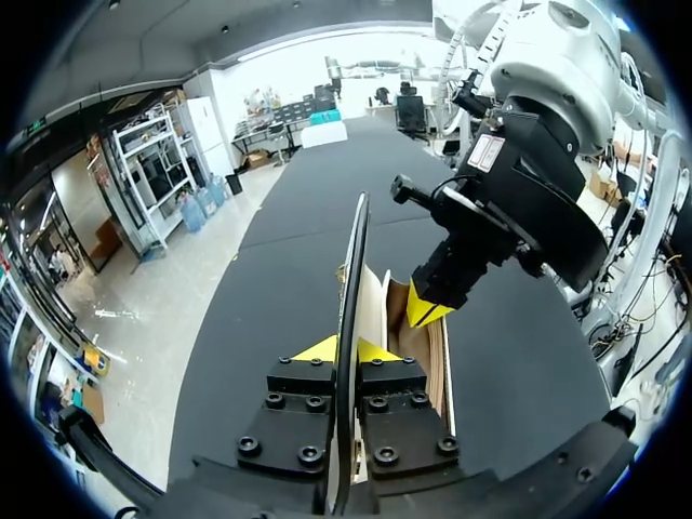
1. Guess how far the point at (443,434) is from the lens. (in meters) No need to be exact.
About 0.05 m.
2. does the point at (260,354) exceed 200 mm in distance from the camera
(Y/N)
Y.
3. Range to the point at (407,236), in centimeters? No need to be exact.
About 49 cm.
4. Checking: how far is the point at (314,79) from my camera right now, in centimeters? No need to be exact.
About 414 cm.
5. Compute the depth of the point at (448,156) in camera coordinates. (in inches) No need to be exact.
About 82 in.
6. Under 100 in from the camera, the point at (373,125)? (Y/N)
Y.
